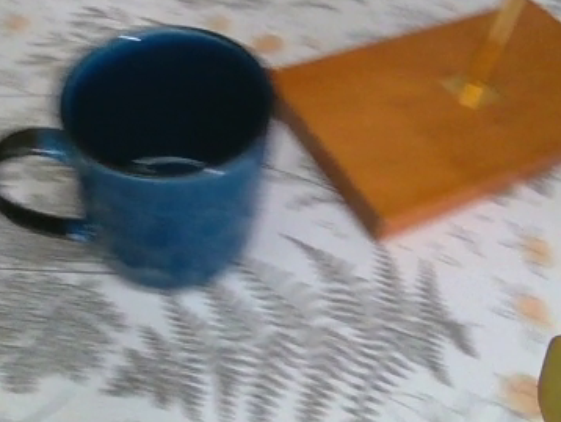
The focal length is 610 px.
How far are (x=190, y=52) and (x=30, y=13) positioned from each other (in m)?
0.197

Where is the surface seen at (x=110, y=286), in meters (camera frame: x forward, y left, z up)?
(0.278, 0.078, -0.034)

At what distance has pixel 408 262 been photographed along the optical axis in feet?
1.001

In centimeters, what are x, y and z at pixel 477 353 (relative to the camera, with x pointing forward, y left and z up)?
(28.0, -8.4, -6.1)

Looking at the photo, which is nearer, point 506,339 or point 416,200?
point 506,339

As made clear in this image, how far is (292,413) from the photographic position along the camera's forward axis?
25.4 centimetres

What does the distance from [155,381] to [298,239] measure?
97 millimetres

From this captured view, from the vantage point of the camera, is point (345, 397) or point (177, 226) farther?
point (345, 397)

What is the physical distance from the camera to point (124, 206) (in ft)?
0.732

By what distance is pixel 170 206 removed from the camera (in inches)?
8.71

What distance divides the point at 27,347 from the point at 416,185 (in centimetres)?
19.7

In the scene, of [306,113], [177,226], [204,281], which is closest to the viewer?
[177,226]

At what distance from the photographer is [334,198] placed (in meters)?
0.324

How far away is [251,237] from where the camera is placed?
30.3 cm

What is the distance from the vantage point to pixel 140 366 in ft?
0.843

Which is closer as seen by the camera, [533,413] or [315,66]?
[533,413]

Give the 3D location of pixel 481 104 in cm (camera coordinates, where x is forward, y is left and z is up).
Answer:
(35.7, -11.5, 6.2)

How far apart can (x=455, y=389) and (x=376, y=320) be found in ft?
0.136

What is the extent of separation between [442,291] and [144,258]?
0.458 feet

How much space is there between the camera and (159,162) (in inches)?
11.92

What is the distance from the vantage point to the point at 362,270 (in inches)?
11.79

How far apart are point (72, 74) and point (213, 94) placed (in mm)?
64

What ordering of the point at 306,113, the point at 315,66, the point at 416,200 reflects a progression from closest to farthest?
the point at 416,200 < the point at 306,113 < the point at 315,66
